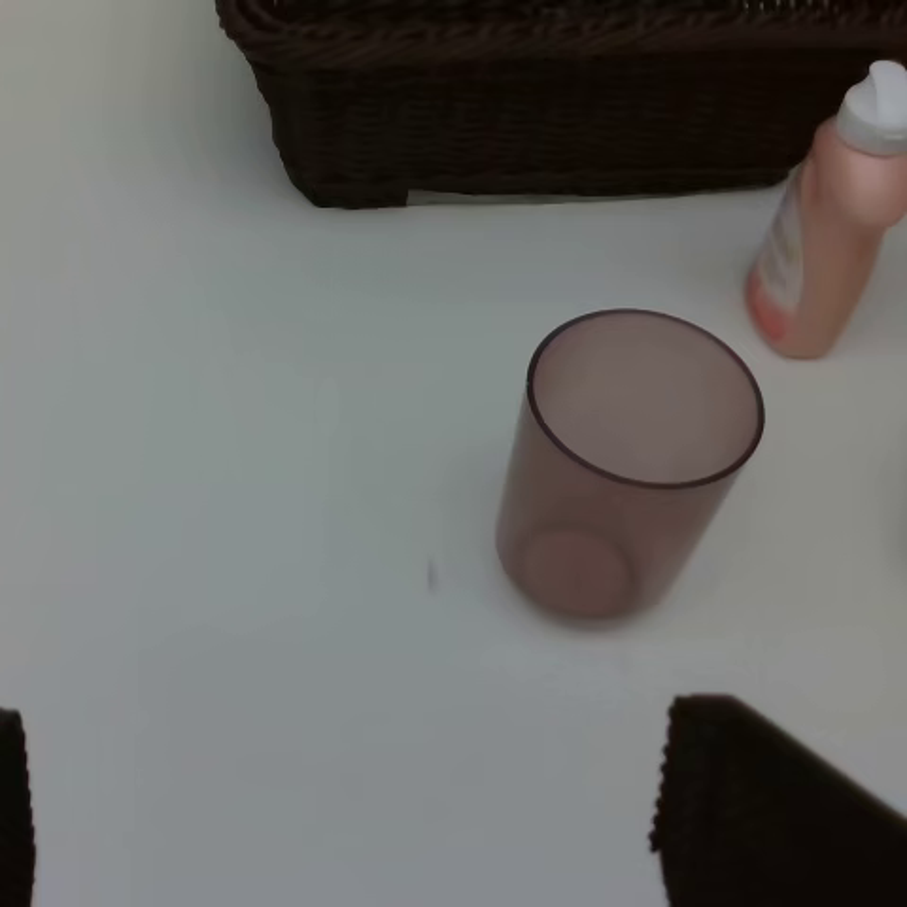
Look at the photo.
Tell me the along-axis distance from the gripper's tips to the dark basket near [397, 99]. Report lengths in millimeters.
About 387 millimeters.
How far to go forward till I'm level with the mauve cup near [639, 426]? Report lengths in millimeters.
About 248 millimeters.
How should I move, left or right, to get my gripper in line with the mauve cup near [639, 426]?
Right.
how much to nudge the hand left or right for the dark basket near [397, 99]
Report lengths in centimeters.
Right: 3.4 centimeters.
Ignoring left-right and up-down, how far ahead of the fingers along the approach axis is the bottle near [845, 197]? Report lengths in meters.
About 0.320 meters.
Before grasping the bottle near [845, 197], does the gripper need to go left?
No.
